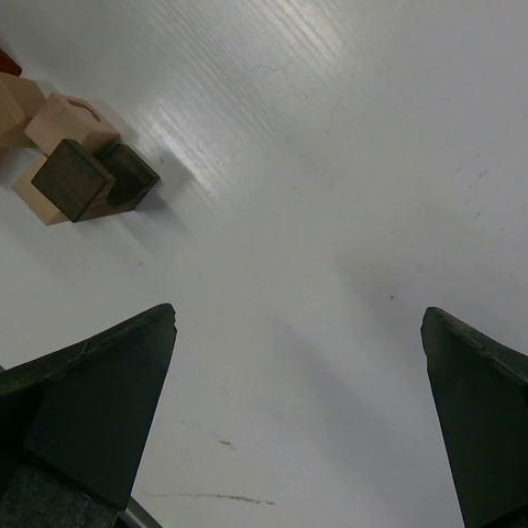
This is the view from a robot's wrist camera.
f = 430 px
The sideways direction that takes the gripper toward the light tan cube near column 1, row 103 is left.
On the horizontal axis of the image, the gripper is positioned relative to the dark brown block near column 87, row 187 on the right.
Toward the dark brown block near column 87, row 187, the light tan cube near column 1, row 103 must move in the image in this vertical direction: down.
